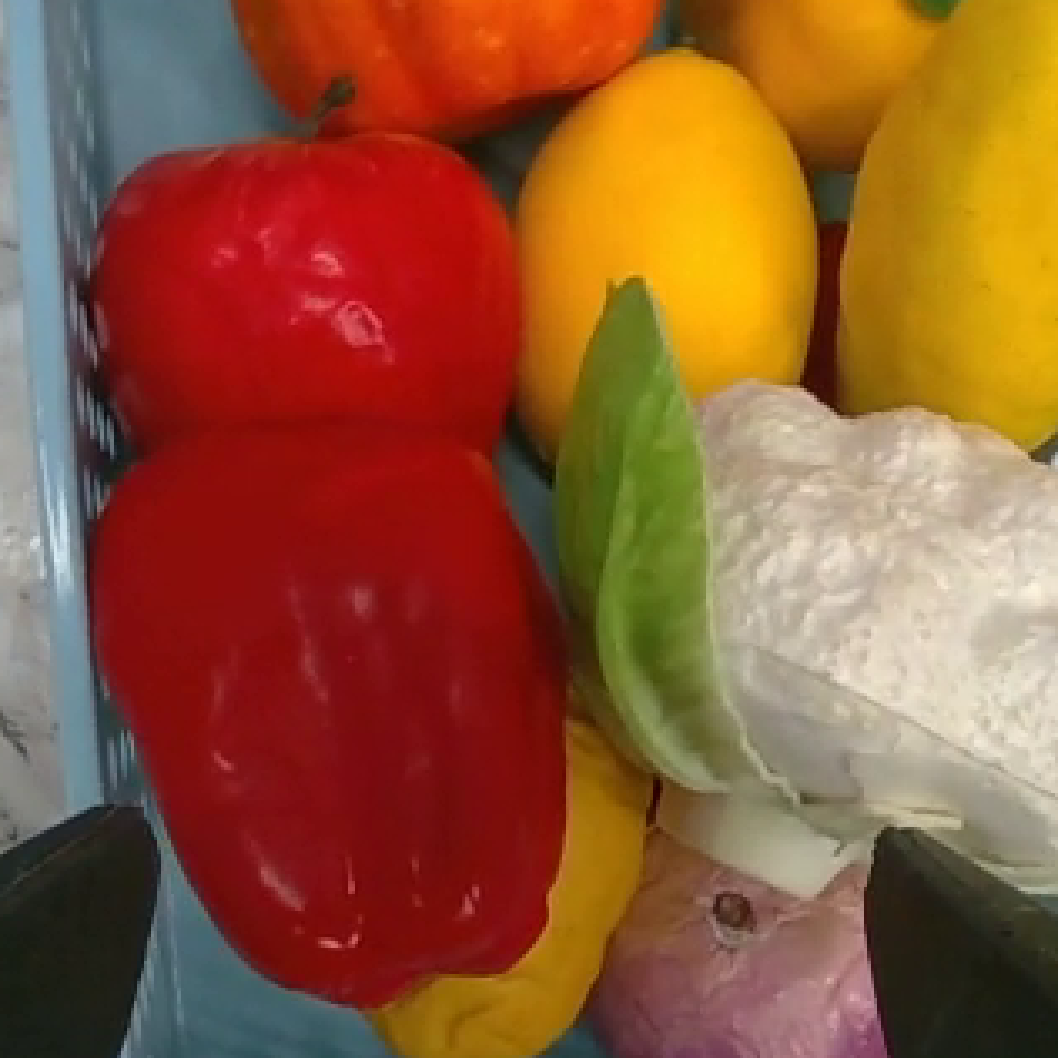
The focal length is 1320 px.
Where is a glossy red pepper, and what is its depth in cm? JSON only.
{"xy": [326, 621], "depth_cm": 18.6}
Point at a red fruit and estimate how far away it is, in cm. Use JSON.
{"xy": [282, 279], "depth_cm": 20.8}
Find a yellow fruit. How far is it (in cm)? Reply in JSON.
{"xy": [1049, 169], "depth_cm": 19.6}
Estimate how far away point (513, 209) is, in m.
0.275
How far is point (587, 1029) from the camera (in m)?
0.300
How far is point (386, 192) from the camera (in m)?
0.215
